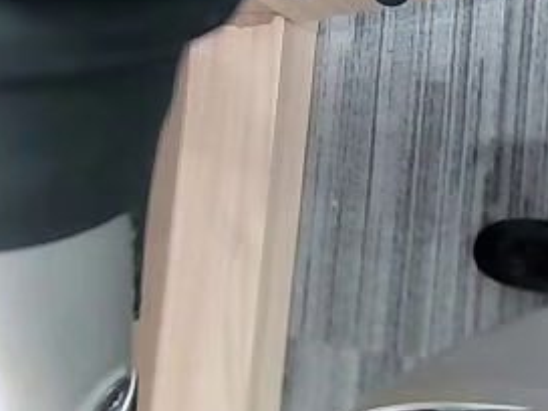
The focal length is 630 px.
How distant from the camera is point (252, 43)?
0.643 metres

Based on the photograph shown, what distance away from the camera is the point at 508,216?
0.590m

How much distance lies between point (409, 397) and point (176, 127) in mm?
542

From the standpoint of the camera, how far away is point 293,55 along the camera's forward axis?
643mm

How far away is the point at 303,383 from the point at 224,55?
1.158 ft

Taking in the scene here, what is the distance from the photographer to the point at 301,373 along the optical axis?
695mm

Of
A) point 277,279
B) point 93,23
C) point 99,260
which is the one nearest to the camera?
point 93,23

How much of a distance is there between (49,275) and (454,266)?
581 mm

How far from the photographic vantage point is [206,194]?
67.2cm

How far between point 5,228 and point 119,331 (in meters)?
0.028

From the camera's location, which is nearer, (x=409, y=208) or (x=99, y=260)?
(x=99, y=260)

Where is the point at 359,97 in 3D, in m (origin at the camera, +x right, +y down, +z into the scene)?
(0.090, -0.114, 0.660)

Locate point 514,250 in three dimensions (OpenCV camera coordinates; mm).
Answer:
(224, 44, 576)

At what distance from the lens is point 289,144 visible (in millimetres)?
656

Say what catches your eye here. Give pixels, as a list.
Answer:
- wooden panel (224, 279)

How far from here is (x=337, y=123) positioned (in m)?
0.673

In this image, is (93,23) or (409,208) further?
(409,208)

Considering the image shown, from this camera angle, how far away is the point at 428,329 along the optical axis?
0.629 m
